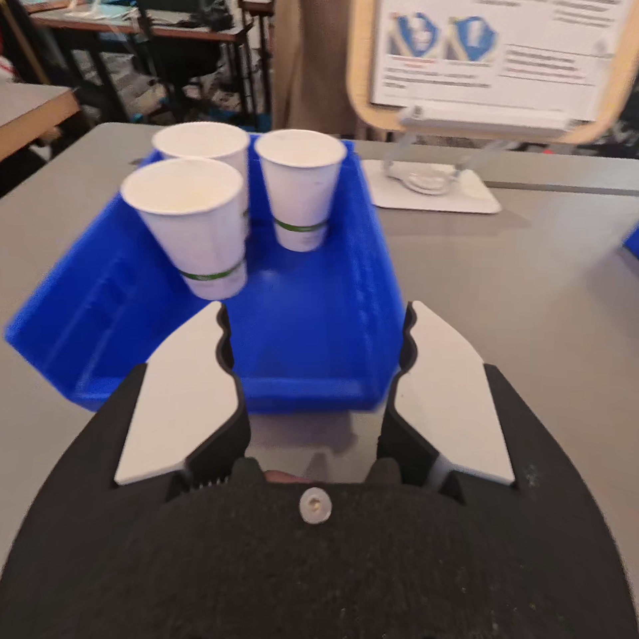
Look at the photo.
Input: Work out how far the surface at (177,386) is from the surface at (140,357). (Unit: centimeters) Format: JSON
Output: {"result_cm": 19.1}
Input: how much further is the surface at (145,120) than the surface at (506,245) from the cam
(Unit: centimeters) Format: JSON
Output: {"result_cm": 195.3}
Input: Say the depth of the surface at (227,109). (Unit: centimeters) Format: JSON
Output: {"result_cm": 235.7}
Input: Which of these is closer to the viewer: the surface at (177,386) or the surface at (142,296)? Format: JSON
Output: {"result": "surface at (177,386)"}
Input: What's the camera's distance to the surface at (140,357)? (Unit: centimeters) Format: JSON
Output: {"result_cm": 23.2}
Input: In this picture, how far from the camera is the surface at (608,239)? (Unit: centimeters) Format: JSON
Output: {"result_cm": 41.4}
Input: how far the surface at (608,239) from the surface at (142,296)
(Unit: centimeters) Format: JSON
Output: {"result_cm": 63.6}
